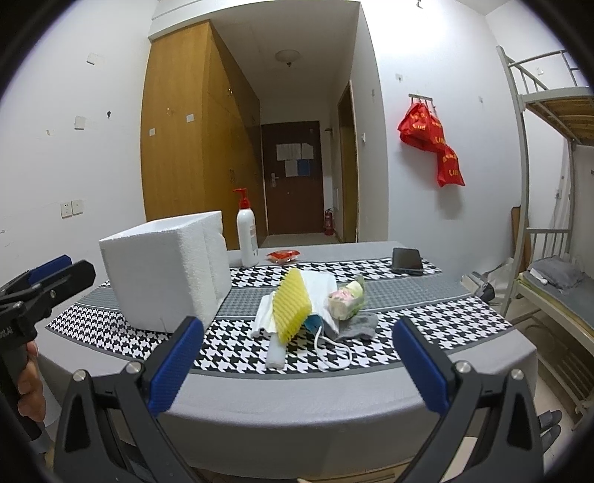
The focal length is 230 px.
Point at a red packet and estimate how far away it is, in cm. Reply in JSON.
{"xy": [283, 255], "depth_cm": 58.6}
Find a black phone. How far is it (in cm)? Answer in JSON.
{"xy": [407, 261], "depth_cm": 51.5}
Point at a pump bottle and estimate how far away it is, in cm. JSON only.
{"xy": [247, 232], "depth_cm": 55.3}
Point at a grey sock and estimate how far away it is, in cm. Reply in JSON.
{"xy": [358, 325], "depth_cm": 29.5}
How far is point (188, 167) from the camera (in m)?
1.46
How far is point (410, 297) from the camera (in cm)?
37.7
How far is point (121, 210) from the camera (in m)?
1.26
